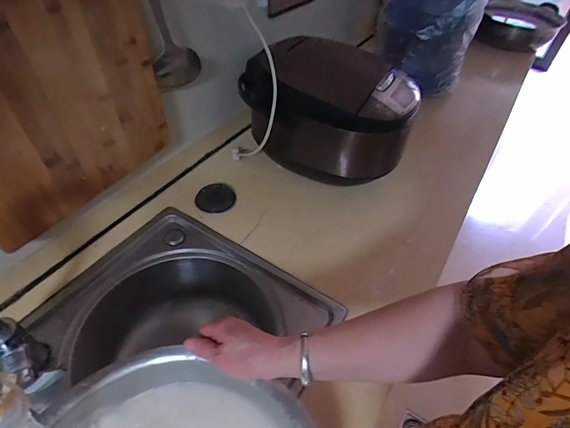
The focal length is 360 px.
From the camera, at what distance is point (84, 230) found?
0.65 metres

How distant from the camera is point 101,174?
0.59 meters

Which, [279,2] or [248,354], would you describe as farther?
[279,2]

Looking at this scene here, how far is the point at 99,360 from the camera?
66.0cm

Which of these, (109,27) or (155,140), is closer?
(109,27)

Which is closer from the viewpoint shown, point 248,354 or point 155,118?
point 248,354

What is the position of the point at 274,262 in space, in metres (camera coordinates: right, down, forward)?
(-0.019, 0.090, 0.678)

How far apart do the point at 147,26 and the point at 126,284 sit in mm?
438

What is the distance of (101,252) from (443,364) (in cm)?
59.7

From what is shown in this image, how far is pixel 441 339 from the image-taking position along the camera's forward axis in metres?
0.36

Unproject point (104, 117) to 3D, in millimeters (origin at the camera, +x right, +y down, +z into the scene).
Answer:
(-278, -149, 561)

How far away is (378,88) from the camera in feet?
2.20

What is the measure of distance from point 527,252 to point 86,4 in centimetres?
250.2

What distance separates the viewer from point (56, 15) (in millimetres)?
442

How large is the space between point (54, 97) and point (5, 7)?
0.11m

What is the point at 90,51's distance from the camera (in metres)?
0.50

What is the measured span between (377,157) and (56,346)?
2.117 feet

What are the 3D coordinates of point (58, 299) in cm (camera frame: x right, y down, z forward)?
(-38.1, 14.4, 61.5)

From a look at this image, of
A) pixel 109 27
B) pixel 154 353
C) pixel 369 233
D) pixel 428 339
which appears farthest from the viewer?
pixel 369 233

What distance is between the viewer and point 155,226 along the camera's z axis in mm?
734

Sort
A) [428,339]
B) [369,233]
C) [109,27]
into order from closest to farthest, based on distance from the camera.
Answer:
1. [428,339]
2. [109,27]
3. [369,233]

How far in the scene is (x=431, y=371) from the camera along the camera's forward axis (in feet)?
1.23

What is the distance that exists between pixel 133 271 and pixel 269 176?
0.35m
